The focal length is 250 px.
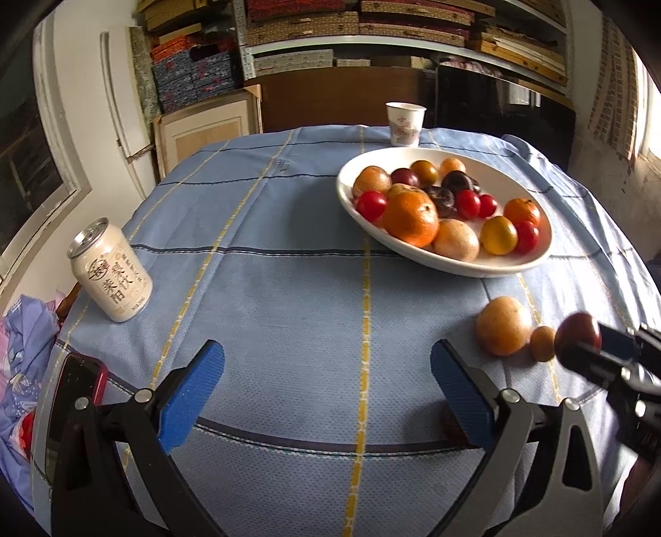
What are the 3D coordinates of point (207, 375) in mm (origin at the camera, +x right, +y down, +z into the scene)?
(-51, 44, 93)

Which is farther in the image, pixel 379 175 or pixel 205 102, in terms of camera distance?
pixel 205 102

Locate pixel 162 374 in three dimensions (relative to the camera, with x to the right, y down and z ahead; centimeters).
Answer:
(-12.9, 8.0, 15.8)

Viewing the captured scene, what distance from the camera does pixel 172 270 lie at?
0.238 metres

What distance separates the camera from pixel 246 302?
0.204 meters

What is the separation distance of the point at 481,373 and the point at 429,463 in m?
0.081

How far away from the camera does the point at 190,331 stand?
0.187m

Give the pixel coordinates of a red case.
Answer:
[72,396]

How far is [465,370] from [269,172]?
385 millimetres

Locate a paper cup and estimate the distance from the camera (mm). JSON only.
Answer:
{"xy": [405, 123], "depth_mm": 388}

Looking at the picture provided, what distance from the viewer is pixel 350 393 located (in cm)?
14.8

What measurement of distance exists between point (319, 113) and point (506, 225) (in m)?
1.175

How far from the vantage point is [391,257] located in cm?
22.7

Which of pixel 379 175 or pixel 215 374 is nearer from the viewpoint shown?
pixel 215 374

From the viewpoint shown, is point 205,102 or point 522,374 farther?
point 205,102

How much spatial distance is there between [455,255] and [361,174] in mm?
123

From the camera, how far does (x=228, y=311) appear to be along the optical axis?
0.652ft

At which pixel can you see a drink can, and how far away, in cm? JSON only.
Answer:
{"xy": [110, 276], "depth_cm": 15.9}

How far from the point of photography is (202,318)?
195 mm

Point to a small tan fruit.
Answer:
[541, 343]

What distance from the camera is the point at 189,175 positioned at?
0.406 m
